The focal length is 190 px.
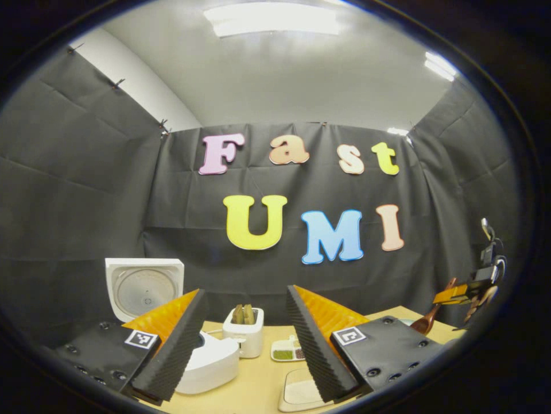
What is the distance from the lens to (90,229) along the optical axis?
0.54 m

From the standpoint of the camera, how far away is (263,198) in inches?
40.75

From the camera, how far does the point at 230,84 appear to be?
1972 millimetres

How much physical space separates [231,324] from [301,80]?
279.0 cm

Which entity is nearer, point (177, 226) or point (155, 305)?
point (155, 305)

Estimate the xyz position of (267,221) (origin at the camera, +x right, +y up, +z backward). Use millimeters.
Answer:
(-44, -91, -994)

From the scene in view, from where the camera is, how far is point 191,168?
110.8cm

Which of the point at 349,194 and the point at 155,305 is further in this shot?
the point at 349,194

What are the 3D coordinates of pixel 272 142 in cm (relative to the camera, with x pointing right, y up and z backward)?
(-0.9, 48.4, -115.6)

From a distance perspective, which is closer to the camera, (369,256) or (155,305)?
(155,305)

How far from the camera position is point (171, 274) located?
0.48m

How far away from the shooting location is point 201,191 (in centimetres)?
105.0

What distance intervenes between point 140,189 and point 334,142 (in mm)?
1347

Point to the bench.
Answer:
(264, 382)

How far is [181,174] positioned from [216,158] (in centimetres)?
26.4

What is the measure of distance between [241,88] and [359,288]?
9.311 feet

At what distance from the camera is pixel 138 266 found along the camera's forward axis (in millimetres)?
378

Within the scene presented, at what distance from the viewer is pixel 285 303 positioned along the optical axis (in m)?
0.86
